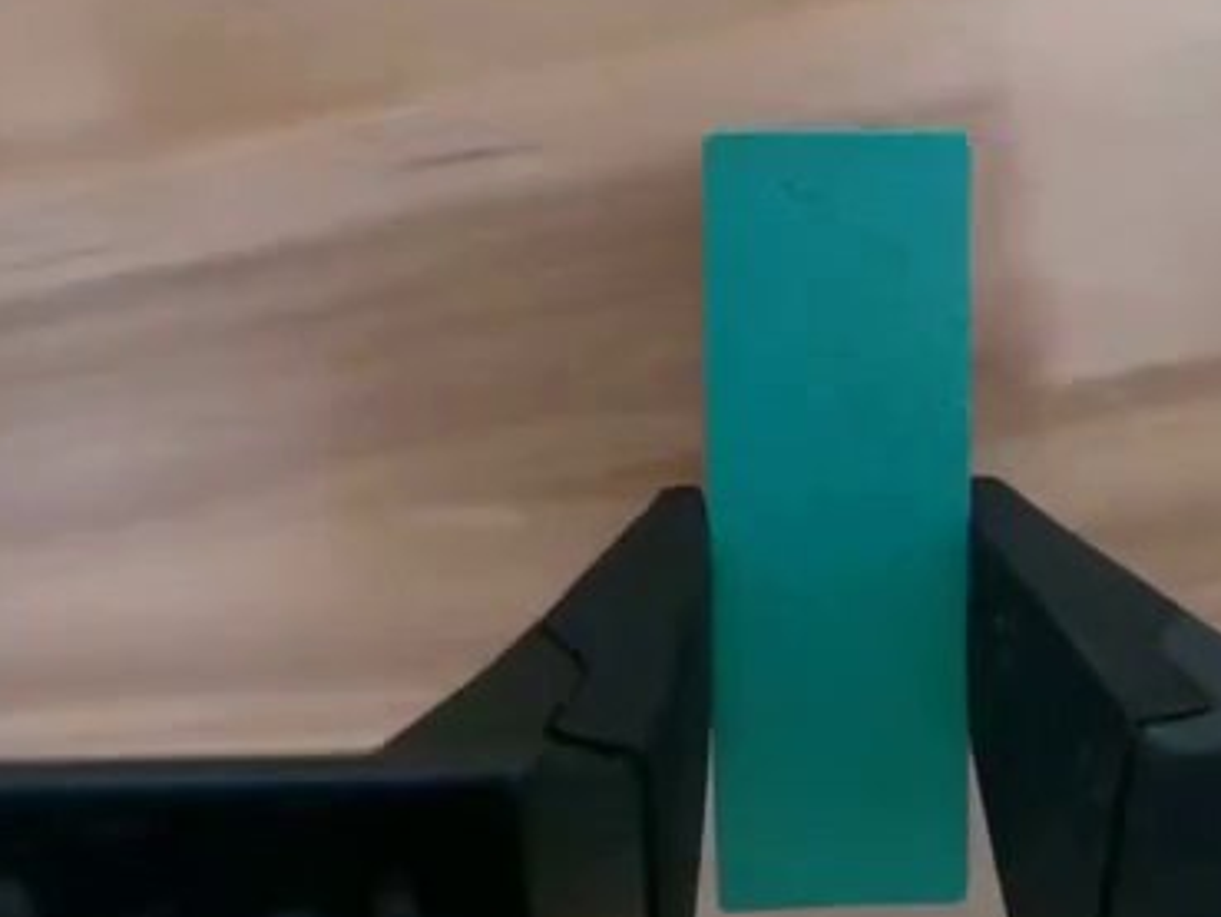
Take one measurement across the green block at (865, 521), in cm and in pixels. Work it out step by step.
Actual size ~ 2.2 cm
Edge pixels: (713, 521), (967, 521)
Size in the image = 967 - 713 = 254 px
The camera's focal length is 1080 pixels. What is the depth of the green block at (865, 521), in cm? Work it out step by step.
Distance = focal length * actual size / size in the image = 1080 * 2.2 / 254 = 9.4 cm
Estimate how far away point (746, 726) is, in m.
0.093
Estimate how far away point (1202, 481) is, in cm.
12.4
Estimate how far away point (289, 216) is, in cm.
12.3
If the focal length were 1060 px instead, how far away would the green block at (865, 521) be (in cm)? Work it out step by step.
Distance = focal length * actual size / size in the image = 1060 * 2.2 / 254 = 9.2 cm
